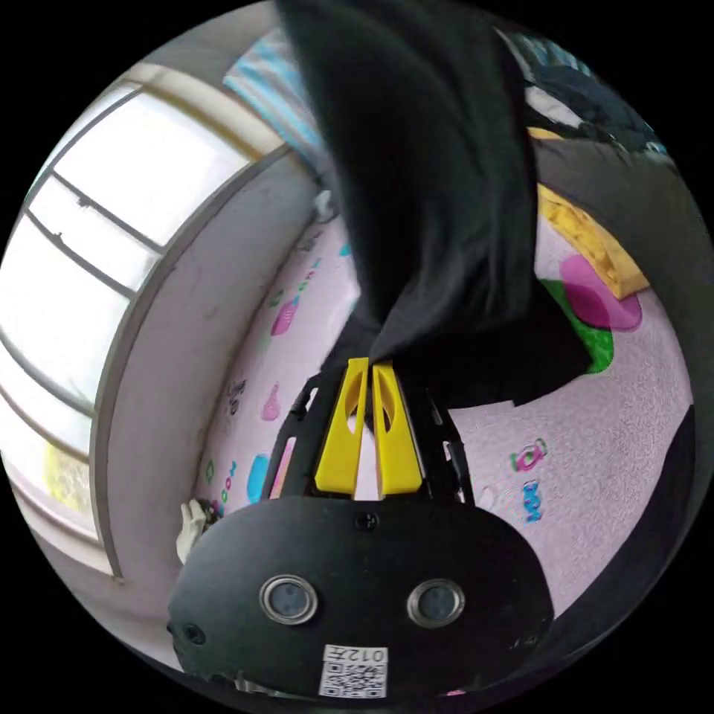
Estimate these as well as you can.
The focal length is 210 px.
Q: If you measured straight from the surface at (410, 514) to the surface at (332, 535) with a ruler, what would you get? Answer in a sentence.
A: From the surface at (410, 514) to the surface at (332, 535) it is 2.2 centimetres.
Q: If you measured straight from the surface at (281, 524) to the surface at (424, 535) with a ruler, what would you get? Answer in a sentence.
A: From the surface at (281, 524) to the surface at (424, 535) it is 3.8 centimetres.
Q: How far away from the viewer does the surface at (281, 524) sit? Answer in a sentence.
A: In camera coordinates, the surface at (281, 524) has a depth of 4.4 centimetres.
Q: Find the depth of the surface at (410, 514). Tell me briefly.
A: The depth at the surface at (410, 514) is 4.8 centimetres.
Q: What depth would a depth sensor at the camera report for the surface at (424, 535)? Answer in a sentence.
A: From where the picture was taken, the surface at (424, 535) is about 4.2 centimetres away.
